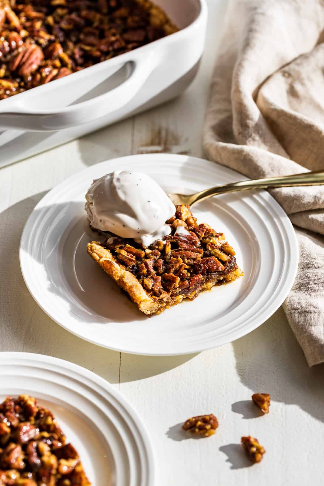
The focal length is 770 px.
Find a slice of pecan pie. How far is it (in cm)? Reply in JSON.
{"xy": [169, 263], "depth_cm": 51.3}
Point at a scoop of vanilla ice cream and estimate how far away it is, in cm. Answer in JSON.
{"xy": [130, 206], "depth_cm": 51.9}
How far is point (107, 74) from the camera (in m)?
0.572
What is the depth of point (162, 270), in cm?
51.0
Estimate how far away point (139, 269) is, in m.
0.508
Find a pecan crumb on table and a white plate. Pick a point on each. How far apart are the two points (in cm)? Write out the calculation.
Pecan crumb on table: at (201, 425), depth ~ 45.9 cm
White plate: at (187, 319), depth ~ 50.2 cm
Gap in the image plane ~ 5.9 cm
Depth gap = 50.2 - 45.9 = 4.3 cm
Total distance = sqrt(gap in the image plane**2 + depth gap**2) = sqrt(5.9**2 + 4.3**2) = 7.3 cm
